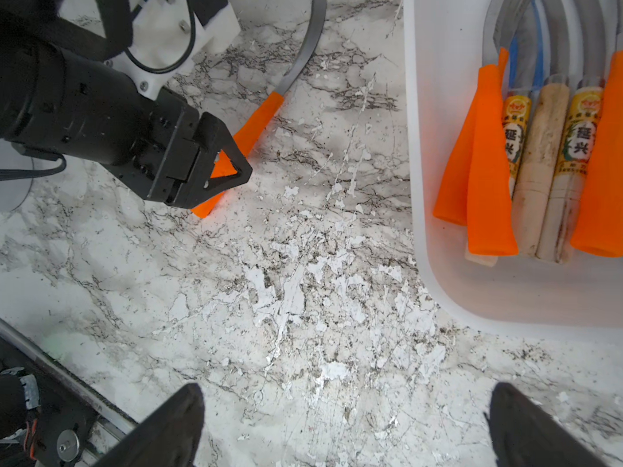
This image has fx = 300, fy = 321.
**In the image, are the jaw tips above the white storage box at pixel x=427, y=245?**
no

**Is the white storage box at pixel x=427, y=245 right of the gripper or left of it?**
right

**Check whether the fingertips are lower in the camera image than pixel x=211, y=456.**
no

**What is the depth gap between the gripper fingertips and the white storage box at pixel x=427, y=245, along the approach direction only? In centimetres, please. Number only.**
11

